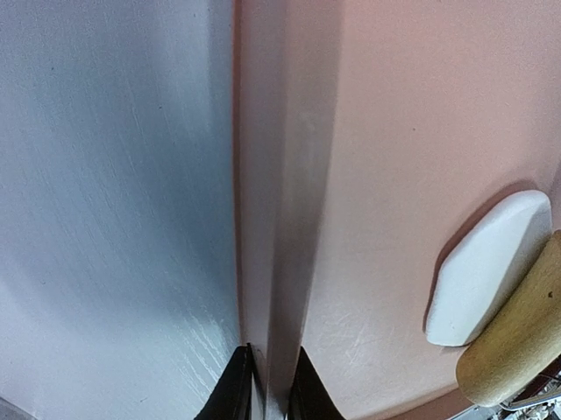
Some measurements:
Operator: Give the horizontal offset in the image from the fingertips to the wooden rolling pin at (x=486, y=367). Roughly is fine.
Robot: 11 centimetres to the right.
